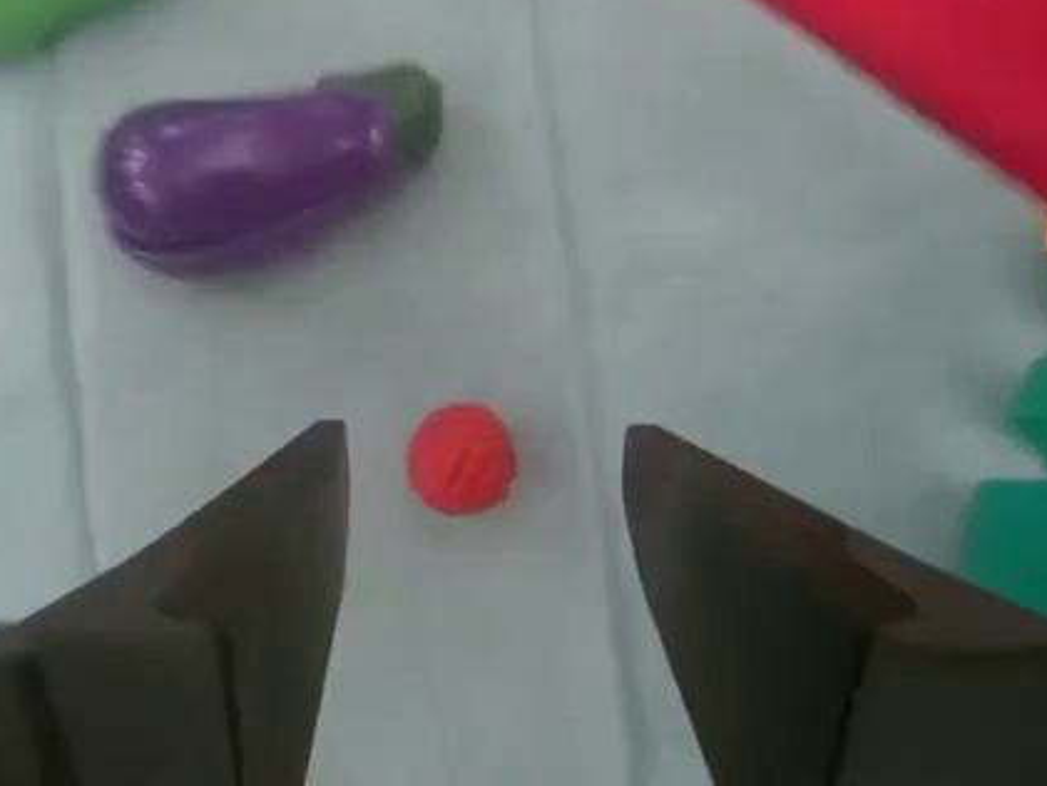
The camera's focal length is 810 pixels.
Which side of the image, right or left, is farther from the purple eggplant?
right

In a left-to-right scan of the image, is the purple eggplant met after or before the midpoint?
before

